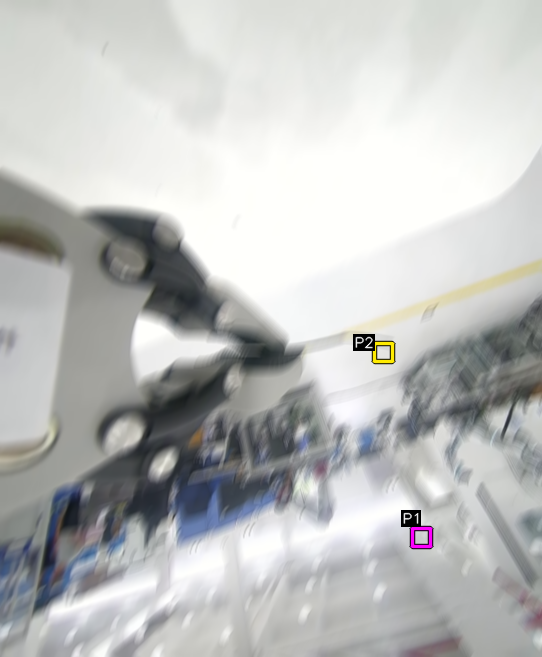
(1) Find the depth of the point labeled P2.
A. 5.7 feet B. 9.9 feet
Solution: B
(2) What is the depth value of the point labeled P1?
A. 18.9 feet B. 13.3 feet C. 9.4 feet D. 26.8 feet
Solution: A
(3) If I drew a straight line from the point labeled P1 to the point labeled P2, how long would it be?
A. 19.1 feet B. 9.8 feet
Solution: A
